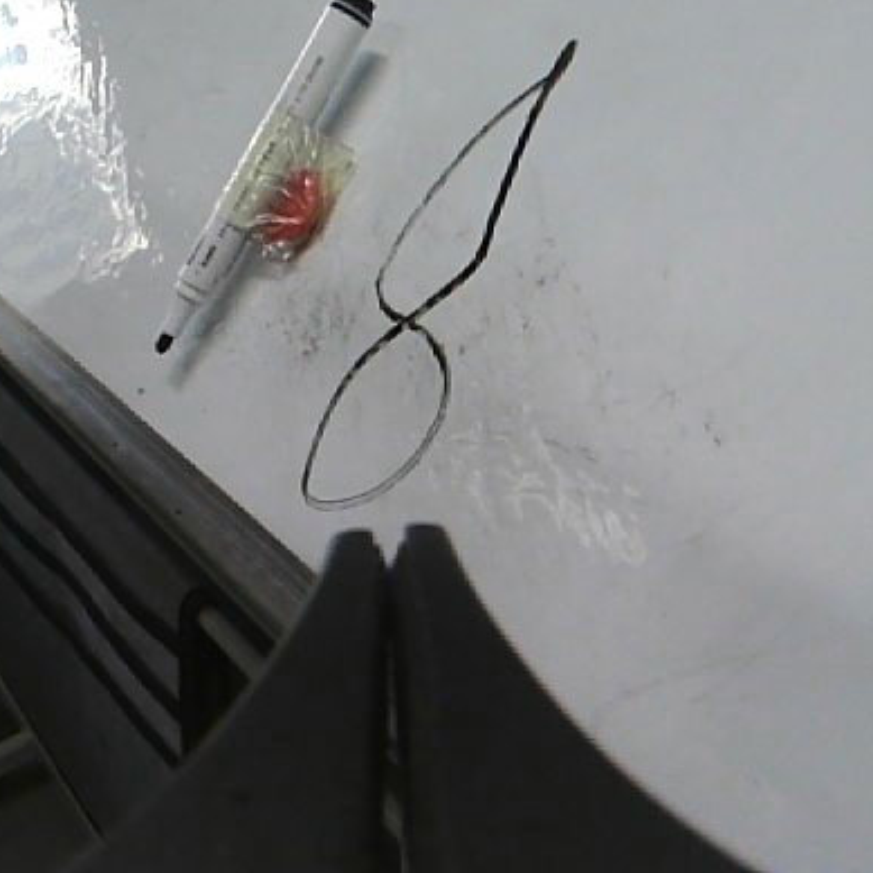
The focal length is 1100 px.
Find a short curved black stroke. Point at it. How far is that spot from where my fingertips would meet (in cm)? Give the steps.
Where the fingertips would meet: at (394, 609), depth ≈ 11.7 cm
Short curved black stroke: at (402, 322), depth ≈ 33.2 cm
Forward = object depth − fingertip depth = 33.2 − 11.7 = 21.5 cm
Right of the fingertips ≈ 0.4 cm
Down from the fingertips ≈ -2.9 cm
Distance = √(forward² + right² + down²) = √(21.5² + 0.4² + (-2.9)²) = 21.7 cm
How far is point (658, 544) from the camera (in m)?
0.256
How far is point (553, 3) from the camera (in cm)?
33.9
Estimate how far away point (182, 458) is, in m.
0.375
